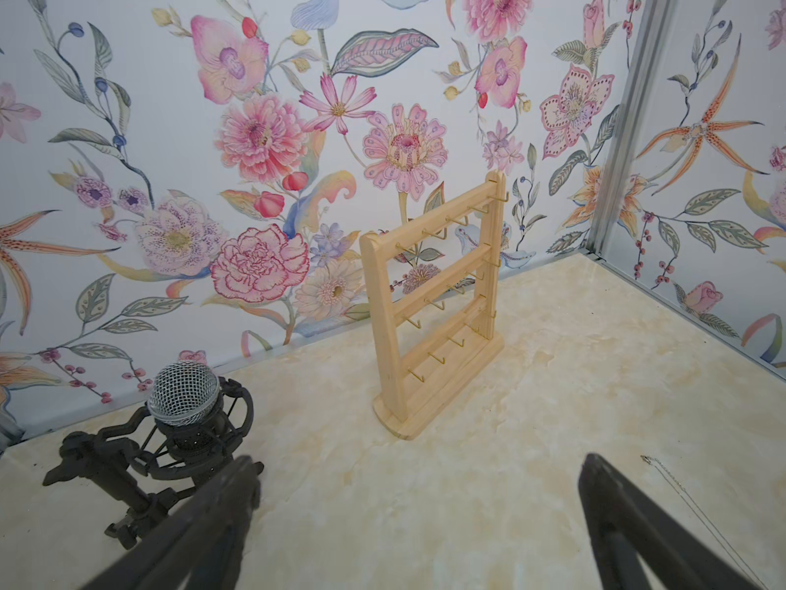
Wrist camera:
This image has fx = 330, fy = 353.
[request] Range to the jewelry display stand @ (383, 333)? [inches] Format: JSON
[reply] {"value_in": 15.3}
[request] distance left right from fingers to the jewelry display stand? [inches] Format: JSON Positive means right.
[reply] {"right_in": -1.7}
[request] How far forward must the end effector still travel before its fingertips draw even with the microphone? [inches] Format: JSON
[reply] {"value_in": 5.6}
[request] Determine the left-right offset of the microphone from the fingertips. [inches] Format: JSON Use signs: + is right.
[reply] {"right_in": -7.6}
